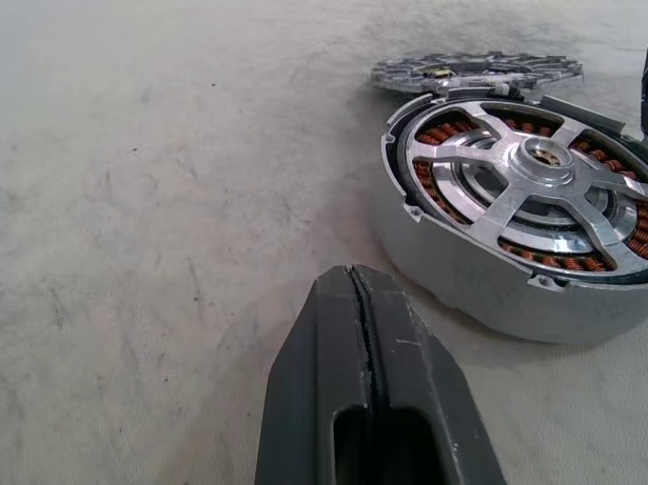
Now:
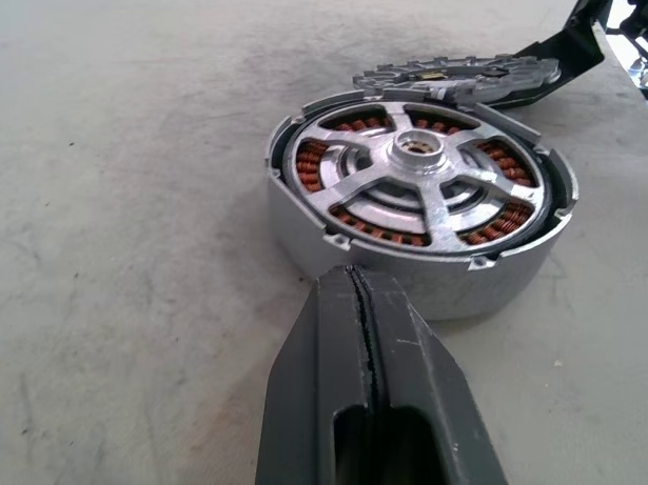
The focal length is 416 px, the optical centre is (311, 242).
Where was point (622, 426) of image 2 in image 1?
out of view
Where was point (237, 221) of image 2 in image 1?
[360, 167]
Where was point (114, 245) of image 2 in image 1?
[255, 171]
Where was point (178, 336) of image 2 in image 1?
[312, 250]
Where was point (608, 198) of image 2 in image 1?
out of view
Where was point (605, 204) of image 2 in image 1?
out of view
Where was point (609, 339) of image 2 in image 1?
out of view
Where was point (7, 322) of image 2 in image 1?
[173, 218]
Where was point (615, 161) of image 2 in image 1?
out of view
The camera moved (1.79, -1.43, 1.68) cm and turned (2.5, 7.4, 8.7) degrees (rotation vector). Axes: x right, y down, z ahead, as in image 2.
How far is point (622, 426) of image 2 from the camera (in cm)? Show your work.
In image 1: out of view, so can't triangulate
Depth ≈ 8.7 cm
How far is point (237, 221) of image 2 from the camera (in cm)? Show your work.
In image 1: (360, 167)
Lens distortion: small
Corrected for the turn = (360, 167) rotated by (-2.5, -7.4, -8.7) degrees = (296, 183)
Shift in x = 296 - 237 = 59 px
Pixels from centre = 296 - 311 = -15 px
Depth = (focal length * move right - pixels from centre * move ahead) / shift = (416 * 1.79 - (-15) * 1.68) / 59 = (744.64 - (-25.2)) / 59 = 769.84 / 59 = 13.0 cm
